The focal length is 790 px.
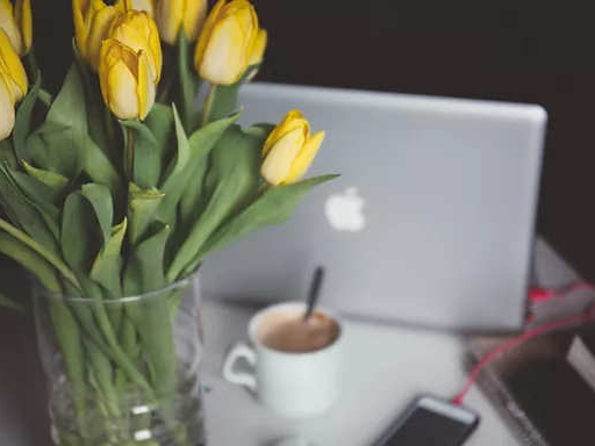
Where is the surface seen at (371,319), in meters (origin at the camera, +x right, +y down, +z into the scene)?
(0.09, 0.12, 1.01)

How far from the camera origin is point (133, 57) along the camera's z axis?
1.82ft

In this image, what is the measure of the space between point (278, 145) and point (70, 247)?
20 cm

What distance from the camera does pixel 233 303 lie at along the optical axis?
3.45 feet

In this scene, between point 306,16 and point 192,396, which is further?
point 306,16

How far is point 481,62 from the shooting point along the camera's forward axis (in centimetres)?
130

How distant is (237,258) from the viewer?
1.00m

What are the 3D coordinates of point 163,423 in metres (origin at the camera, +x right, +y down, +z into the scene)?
(-0.13, 0.19, 0.76)

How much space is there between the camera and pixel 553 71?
1193 millimetres

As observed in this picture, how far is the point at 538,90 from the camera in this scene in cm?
122

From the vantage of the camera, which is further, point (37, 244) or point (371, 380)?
point (371, 380)

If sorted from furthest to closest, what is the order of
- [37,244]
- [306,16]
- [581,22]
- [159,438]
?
[306,16] > [581,22] > [159,438] > [37,244]

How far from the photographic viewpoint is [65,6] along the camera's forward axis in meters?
1.11

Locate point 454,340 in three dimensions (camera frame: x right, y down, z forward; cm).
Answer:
(19, 15, 98)

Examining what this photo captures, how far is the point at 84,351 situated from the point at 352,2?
2.91 ft

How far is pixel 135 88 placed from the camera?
21.9 inches

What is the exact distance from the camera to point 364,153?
0.88 m

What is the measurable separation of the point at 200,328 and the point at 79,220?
0.68 ft

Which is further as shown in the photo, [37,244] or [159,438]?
[159,438]

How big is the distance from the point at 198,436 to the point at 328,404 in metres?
0.15

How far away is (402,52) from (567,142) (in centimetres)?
34

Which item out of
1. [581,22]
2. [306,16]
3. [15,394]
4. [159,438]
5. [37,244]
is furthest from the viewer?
[306,16]

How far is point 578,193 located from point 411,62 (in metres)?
0.37
